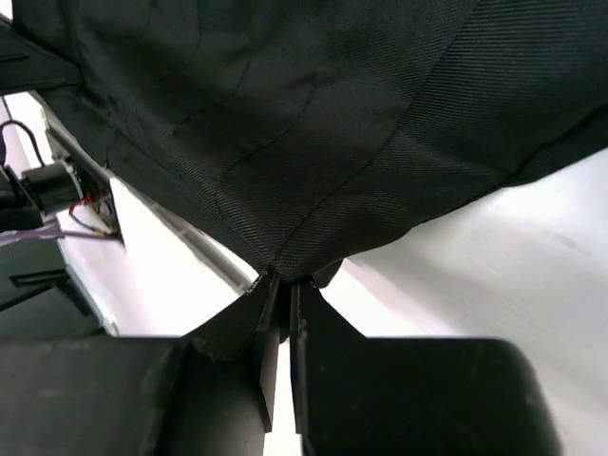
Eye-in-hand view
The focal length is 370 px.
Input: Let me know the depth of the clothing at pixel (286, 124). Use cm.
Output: Around 17.5 centimetres
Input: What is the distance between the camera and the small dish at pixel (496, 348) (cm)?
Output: No small dish visible
